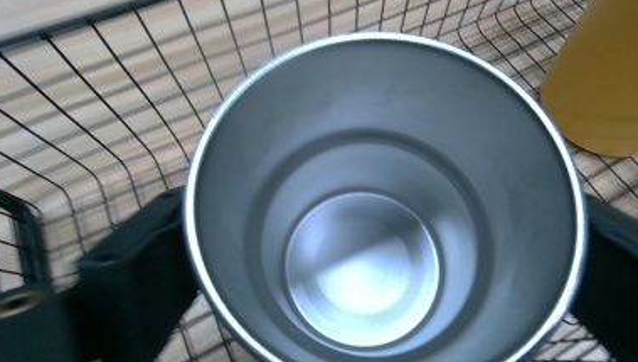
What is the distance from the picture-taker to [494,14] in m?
0.205

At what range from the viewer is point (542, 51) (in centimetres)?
19.3

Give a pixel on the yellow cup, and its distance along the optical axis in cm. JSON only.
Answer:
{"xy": [630, 59], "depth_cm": 12.3}

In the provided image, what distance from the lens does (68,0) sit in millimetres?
221

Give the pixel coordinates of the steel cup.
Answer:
[381, 211]

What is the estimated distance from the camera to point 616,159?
165 millimetres

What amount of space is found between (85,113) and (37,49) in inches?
2.24

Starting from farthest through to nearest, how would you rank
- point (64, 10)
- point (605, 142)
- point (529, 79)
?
point (64, 10) > point (529, 79) > point (605, 142)

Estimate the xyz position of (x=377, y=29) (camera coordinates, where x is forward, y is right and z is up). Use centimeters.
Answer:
(20.4, 3.3, 8.6)

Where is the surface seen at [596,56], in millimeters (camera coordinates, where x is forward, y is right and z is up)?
(134, 106, 48)

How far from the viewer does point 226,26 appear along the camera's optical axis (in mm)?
207

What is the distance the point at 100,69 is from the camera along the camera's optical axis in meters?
0.197

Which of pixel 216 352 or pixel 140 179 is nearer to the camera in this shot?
pixel 216 352

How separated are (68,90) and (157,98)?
48 millimetres

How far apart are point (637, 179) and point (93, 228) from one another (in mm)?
244

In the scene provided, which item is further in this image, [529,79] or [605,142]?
[529,79]

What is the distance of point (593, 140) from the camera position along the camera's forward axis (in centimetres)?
15.6

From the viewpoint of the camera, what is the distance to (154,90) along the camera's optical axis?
19.1 centimetres

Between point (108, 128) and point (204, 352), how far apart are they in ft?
0.382
